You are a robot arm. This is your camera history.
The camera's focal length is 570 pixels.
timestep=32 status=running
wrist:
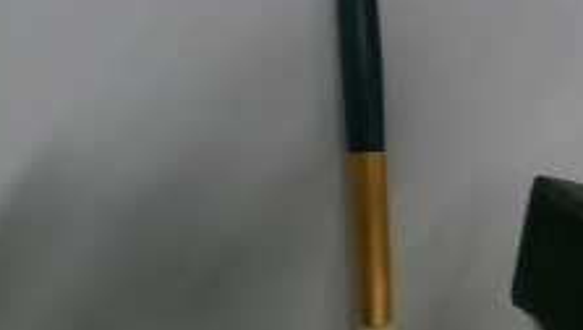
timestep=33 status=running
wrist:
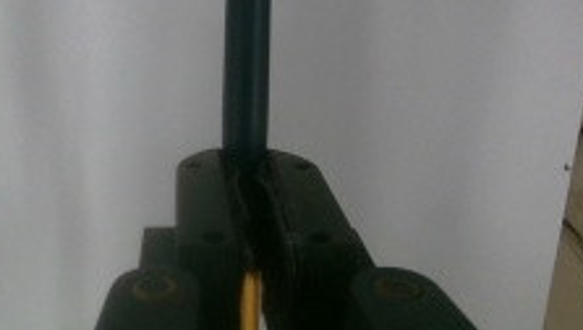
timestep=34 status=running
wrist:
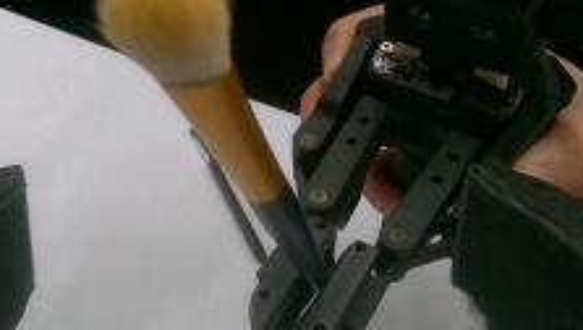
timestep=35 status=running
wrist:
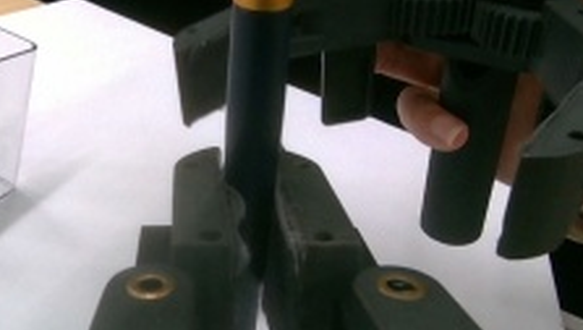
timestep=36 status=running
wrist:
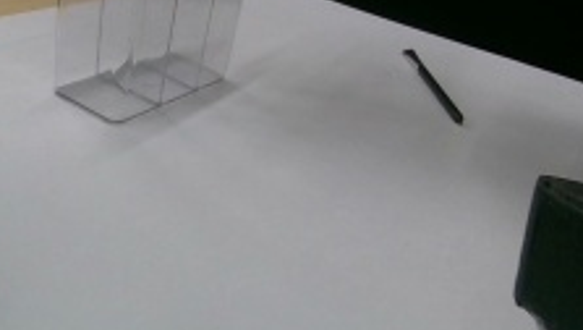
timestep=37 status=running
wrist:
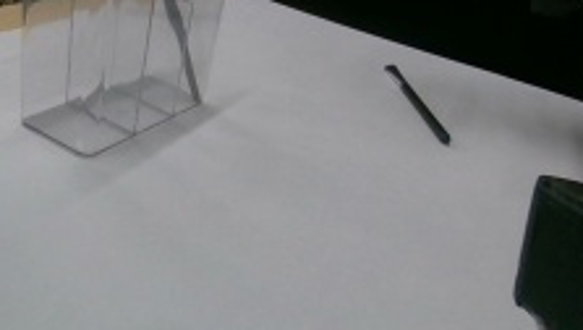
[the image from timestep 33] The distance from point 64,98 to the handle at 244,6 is 8.4 cm.
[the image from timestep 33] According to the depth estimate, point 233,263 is 7.6 cm from the camera.
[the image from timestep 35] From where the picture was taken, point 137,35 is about 55.2 cm away.
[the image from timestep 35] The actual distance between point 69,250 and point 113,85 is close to 20.6 cm.
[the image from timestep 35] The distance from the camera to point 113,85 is 44.1 cm.
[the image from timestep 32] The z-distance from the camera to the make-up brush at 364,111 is 12.0 cm.
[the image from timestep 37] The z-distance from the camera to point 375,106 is 48.8 cm.
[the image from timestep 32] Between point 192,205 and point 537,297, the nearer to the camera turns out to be point 537,297.
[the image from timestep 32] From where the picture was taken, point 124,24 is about 11.3 cm away.
